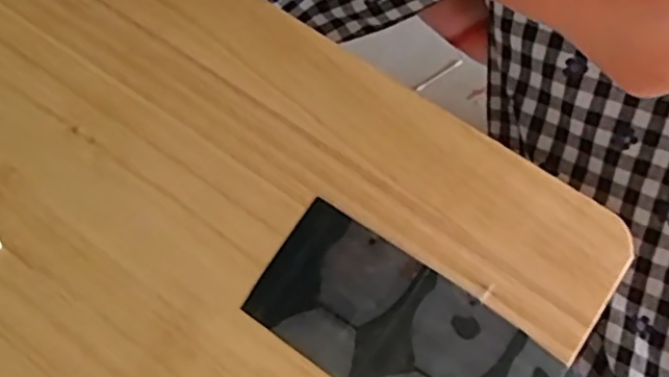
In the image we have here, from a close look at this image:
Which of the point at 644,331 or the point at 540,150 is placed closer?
the point at 644,331

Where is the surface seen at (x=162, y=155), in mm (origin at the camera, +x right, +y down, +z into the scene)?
(-78, -15, 286)

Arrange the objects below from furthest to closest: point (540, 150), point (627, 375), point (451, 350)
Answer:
1. point (540, 150)
2. point (627, 375)
3. point (451, 350)

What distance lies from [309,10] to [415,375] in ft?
0.766

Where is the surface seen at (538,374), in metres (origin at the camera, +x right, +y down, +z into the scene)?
(0.085, 0.079, 0.275)

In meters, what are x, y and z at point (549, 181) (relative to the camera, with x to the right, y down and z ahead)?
(0.094, -0.003, 0.292)

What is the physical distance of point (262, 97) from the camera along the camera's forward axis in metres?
0.294

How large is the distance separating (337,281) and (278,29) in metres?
0.121

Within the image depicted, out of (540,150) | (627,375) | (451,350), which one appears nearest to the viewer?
(451,350)

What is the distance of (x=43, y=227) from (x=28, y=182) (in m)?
0.022

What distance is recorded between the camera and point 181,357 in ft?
0.874

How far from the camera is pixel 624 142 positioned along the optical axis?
1.078 feet

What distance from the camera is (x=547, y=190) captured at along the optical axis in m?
0.291

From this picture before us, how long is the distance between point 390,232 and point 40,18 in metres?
0.191

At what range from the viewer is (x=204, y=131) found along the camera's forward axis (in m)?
0.290

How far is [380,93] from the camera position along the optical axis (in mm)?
296

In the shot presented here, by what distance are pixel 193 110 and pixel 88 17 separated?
6.7cm

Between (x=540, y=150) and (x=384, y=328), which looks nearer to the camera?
(x=384, y=328)

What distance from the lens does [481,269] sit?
0.923ft

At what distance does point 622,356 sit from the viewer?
0.317m

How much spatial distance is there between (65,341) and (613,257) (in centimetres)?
24.0

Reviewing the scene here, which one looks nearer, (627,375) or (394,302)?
(394,302)

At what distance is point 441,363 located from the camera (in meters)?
0.273
